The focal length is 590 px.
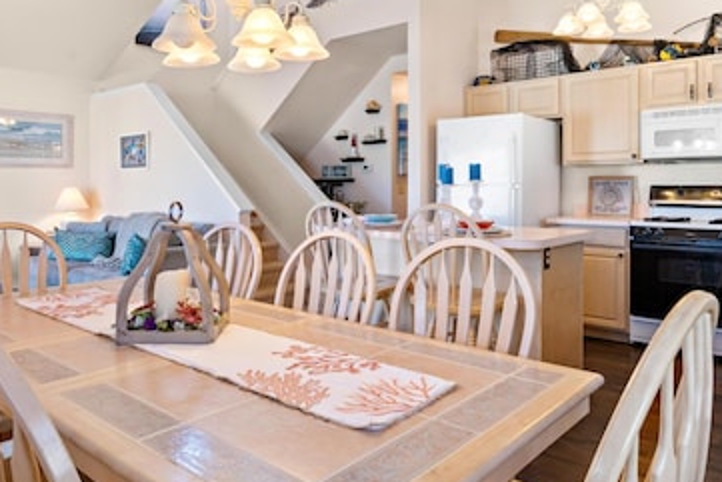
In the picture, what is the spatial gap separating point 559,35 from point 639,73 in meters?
0.89

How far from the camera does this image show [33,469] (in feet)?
2.25

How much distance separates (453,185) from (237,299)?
2.73 meters

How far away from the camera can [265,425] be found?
1.03 m

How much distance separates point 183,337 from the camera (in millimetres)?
1483

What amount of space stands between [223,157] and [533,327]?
18.0 ft

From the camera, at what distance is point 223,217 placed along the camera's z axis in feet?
17.2

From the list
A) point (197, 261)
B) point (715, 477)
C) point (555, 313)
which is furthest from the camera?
point (555, 313)

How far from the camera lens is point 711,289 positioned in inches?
156

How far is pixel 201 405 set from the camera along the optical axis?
1105mm

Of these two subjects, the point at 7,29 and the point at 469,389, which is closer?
the point at 469,389

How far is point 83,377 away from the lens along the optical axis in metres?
1.25

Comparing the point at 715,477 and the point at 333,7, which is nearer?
the point at 715,477

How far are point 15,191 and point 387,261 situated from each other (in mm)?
4213

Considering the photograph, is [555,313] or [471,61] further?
[471,61]

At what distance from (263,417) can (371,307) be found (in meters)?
0.85

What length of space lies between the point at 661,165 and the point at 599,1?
145cm

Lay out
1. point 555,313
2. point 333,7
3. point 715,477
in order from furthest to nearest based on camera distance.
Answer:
point 333,7, point 555,313, point 715,477

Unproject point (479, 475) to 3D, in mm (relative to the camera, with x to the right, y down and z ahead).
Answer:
(168, 341, 889)

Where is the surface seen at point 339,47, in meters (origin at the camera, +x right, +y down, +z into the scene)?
(-0.23, -1.90, 5.65)

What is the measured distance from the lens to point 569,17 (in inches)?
147

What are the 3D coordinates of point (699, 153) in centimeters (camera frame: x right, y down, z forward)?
(225, -60, 412)

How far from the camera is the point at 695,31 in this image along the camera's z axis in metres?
4.45
